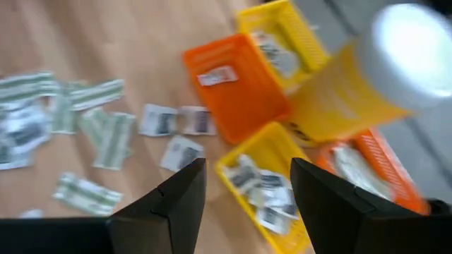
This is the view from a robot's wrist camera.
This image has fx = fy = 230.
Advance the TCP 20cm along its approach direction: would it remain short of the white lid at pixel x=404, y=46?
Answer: no
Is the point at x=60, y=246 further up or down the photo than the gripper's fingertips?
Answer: down
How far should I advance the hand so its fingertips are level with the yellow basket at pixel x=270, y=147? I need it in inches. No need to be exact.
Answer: around 9in
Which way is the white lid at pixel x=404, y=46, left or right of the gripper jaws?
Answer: right
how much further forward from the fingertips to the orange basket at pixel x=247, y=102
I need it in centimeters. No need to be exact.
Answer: around 29cm
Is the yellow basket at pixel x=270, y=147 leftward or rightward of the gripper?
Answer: right
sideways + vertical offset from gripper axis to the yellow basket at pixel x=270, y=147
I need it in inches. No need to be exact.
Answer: right 2in, then down 4in
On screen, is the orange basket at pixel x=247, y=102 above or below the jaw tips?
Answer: above
